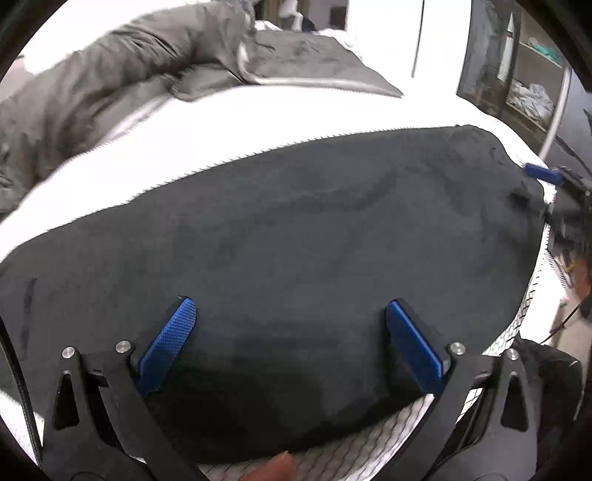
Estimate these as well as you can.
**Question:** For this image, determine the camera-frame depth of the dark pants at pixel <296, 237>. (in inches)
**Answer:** Close to 7.2 inches.

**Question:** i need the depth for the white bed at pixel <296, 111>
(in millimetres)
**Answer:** Estimated at 446 millimetres.

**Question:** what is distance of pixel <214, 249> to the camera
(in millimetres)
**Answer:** Looks like 178 millimetres.

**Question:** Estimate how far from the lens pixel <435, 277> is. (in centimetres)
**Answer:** Pixel <435, 277> sits about 15.9 centimetres away.

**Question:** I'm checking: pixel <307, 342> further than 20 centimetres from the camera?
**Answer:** no

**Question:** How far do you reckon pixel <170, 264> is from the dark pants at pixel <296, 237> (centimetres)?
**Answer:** Somewhere around 10.5 centimetres.

